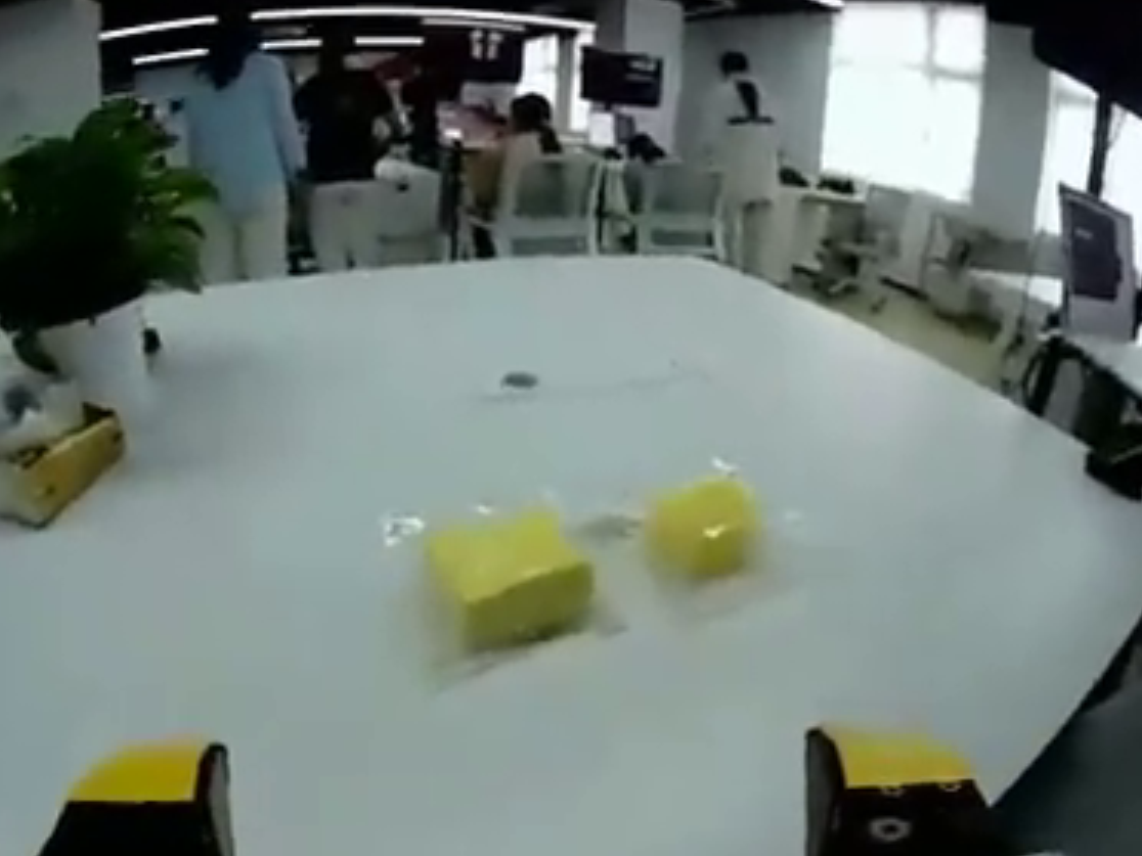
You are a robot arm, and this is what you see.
How far should the jaws open to grab the rounder block located at (704, 523)? Answer in mm. Just the number.
86
150 mm: is the square block located at (508, 578) wider than that?
No
Does the square block located at (508, 578) or the rounder block located at (704, 523) sit farther from the camera?
rounder block
Length of the straight line joining the potted plant located at (66, 253) and the small yellow box located at (53, 464)? Answer in mm. Just the number.
191
